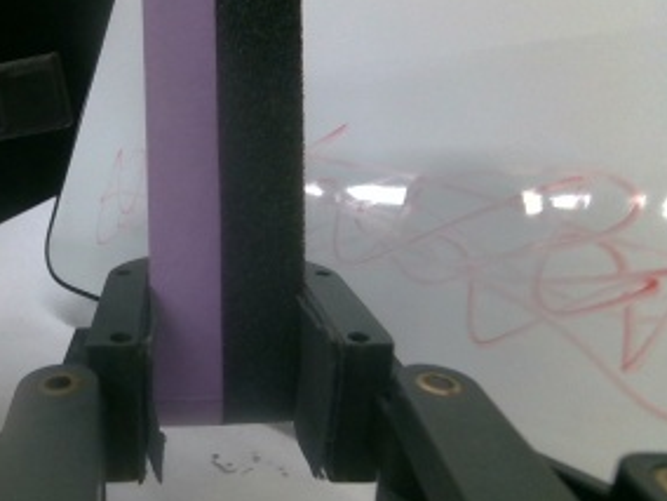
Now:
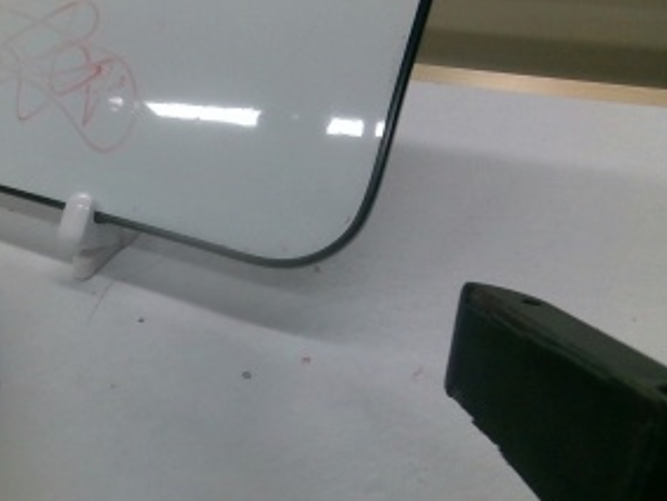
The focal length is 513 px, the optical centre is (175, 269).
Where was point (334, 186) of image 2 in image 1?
out of view
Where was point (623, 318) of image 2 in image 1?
out of view
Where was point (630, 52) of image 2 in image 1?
out of view
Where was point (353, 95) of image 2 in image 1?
out of view
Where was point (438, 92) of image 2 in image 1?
out of view
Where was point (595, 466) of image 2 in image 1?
on the gripper
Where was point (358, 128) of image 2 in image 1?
out of view
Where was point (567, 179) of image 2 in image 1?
out of view
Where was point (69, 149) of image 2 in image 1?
[593, 405]
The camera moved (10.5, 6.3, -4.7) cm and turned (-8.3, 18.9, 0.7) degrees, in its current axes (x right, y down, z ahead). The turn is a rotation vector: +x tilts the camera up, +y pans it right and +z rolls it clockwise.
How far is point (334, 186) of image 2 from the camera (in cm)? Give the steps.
Same point in image 1: out of view, so can't triangulate
Depth ≈ 17.0 cm
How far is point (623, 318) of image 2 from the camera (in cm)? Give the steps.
Same point in image 1: out of view, so can't triangulate
Depth ≈ 18.5 cm
